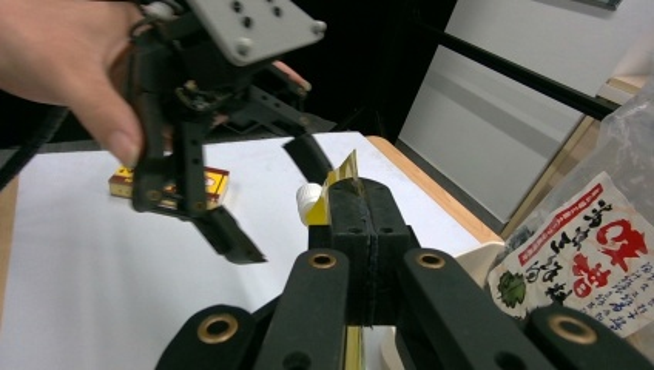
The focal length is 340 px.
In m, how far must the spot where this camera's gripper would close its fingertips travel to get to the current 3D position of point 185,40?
0.110

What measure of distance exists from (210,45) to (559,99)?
3.591 ft

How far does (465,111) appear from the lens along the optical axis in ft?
4.897

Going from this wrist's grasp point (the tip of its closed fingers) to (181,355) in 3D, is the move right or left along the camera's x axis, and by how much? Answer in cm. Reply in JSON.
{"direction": "left", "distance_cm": 3.0}

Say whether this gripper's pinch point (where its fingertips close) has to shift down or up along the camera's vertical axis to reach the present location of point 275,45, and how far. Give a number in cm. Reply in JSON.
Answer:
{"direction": "up", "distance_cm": 7.2}

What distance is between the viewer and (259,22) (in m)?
0.153

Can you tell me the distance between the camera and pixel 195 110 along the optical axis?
17.6 cm

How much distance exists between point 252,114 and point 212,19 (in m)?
0.082

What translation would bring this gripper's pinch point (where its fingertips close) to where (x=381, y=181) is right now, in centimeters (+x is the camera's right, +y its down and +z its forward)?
(7.8, -1.2, 41.7)

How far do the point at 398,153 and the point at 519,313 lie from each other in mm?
438

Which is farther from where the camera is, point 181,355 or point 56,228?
point 56,228

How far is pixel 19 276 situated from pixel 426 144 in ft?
5.405

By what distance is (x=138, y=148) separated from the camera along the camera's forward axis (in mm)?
156

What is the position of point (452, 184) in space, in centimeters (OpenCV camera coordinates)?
(61.6, -0.2, 163.3)

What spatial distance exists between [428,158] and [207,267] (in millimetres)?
1548

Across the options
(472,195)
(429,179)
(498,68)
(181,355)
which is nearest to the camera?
(181,355)

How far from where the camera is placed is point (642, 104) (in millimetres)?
216

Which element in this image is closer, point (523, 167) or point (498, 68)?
point (498, 68)

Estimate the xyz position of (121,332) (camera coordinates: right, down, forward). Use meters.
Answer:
(-0.166, 0.119, 0.268)

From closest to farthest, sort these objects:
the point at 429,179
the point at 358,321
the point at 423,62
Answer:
the point at 358,321 < the point at 429,179 < the point at 423,62

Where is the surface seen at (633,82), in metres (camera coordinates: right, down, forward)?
(0.925, -0.309, 1.005)

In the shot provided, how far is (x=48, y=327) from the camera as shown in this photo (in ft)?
0.852

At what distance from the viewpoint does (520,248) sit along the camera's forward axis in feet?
0.874

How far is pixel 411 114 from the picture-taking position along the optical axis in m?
1.745

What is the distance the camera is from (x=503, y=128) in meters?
1.374

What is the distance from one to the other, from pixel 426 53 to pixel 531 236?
1334mm

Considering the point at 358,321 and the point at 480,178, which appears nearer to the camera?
the point at 358,321
